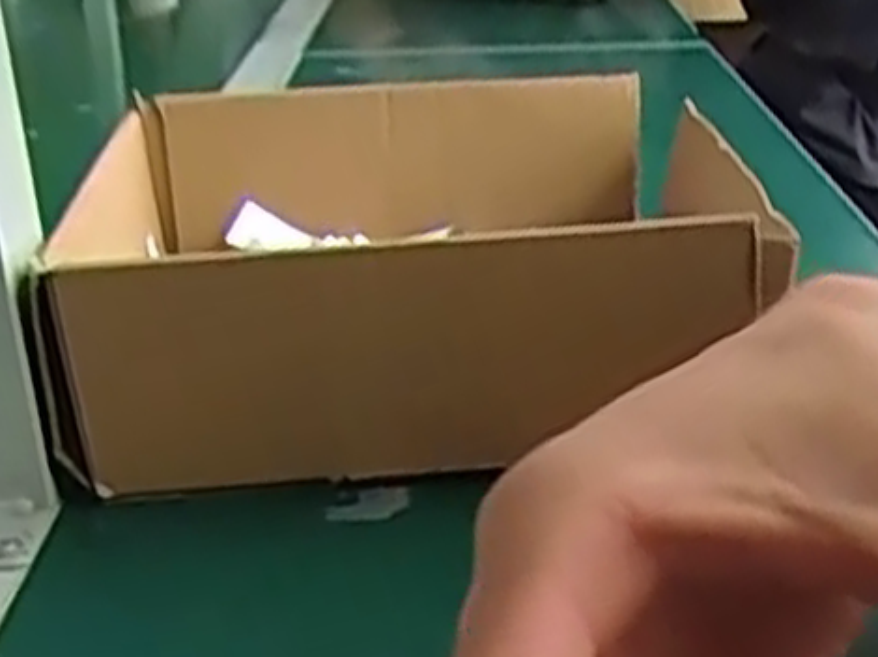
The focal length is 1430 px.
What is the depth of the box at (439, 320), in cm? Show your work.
Edge pixels: (45, 306), (799, 247)
Actual span ~ 27.9 cm
Apparent span = sqrt((799 - 45)**2 + (306 - 247)**2) = 756 px
Depth = focal length * actual span / apparent span = 1430 * 27.9 / 756 = 52.8 cm
